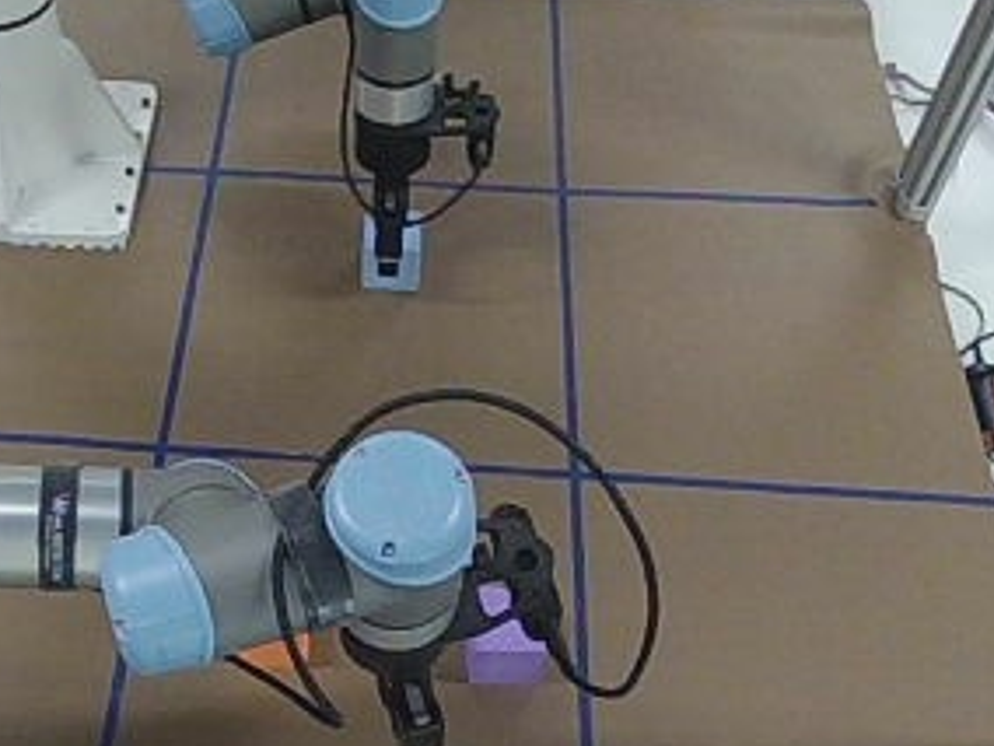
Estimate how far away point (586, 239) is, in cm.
141.2
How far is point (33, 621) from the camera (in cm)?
113.9
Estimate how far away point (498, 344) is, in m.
1.326
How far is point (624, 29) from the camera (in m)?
1.635
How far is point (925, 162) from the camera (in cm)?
137.6
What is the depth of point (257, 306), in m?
1.356
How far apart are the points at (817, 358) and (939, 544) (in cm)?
23.4
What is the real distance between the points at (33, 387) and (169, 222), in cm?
26.6
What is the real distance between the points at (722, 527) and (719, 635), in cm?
11.7
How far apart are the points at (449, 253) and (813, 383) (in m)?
0.399
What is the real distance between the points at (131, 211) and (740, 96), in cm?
74.7
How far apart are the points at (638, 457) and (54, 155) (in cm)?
71.1
